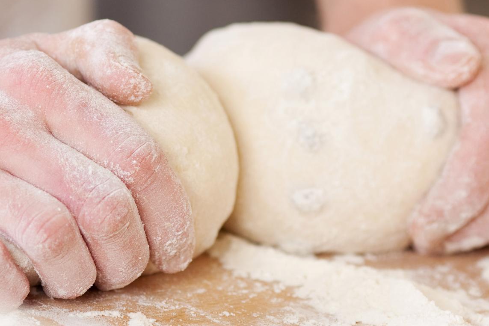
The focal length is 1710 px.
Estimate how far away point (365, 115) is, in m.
0.635
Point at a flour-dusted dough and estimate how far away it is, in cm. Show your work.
Position in the image: (325, 137)
Edges: (209, 34), (409, 213)
Size in pixels = √((409 - 209)² + (213 - 34)²) = 268 px
Real size ≈ 10.0 cm
Distance from the camera = focal length · real size / size in pixels = 1710 · 10.0 / 268 = 63.8 cm
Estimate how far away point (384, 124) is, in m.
0.634
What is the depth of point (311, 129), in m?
0.636
